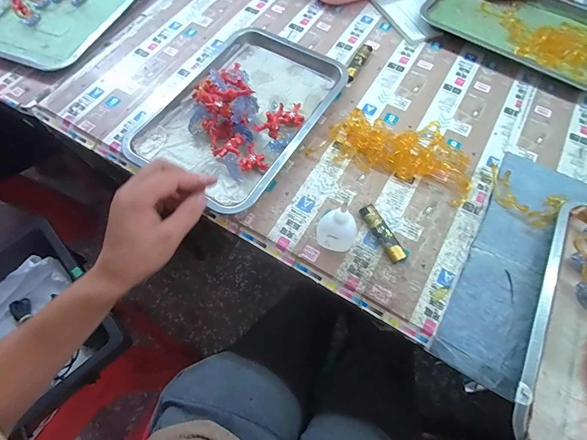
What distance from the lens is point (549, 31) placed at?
1.683ft

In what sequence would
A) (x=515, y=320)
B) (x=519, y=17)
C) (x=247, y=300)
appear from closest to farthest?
(x=515, y=320) → (x=519, y=17) → (x=247, y=300)

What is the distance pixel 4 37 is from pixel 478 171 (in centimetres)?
86.0

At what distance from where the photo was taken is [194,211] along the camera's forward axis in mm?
306

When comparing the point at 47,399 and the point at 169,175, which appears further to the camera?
the point at 47,399

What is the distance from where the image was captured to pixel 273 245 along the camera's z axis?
39.0cm

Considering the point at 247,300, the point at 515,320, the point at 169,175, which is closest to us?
the point at 169,175

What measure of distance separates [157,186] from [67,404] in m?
0.537

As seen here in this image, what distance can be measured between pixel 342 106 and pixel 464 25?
10.97 inches

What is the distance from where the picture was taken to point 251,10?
1.870 feet

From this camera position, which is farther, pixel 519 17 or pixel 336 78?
pixel 519 17

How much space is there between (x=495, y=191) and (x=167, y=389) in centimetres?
54.5

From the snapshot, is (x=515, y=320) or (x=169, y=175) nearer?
(x=169, y=175)

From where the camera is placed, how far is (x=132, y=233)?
0.267 m

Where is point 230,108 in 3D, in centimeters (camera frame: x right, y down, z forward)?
(-8.3, -14.8, 41.7)

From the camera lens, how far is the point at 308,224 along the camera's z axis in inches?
15.65

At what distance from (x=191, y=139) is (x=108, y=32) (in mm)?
310

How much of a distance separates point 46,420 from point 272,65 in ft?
2.338

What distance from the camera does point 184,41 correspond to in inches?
21.14

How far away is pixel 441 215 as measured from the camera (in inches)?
15.79

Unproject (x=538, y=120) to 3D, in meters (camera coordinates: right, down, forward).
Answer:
(0.359, -0.146, 0.462)

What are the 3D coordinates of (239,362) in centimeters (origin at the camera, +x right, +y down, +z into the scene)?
(-8.4, 21.9, 48.5)

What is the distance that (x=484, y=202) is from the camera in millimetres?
407
